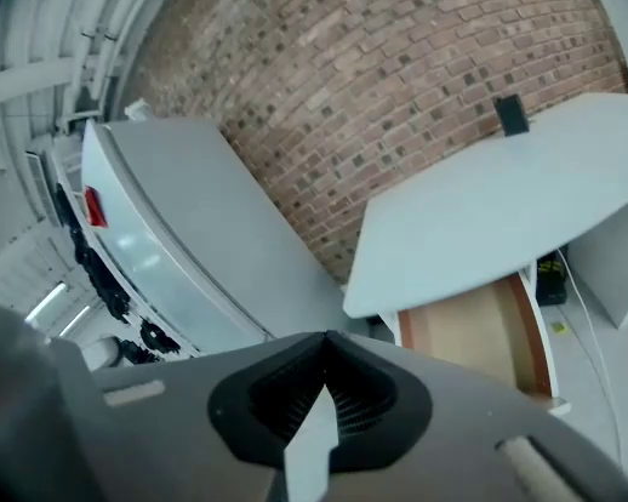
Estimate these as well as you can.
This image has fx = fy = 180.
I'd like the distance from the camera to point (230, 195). Around 66.8 cm
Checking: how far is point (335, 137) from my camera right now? Around 68.9 cm
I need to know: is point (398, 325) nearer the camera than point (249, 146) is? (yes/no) Yes
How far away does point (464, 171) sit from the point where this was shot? Around 42.5 cm
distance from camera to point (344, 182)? Around 78.6 cm
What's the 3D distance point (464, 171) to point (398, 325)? Around 49.6 cm
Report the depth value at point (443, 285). Around 23.4 cm
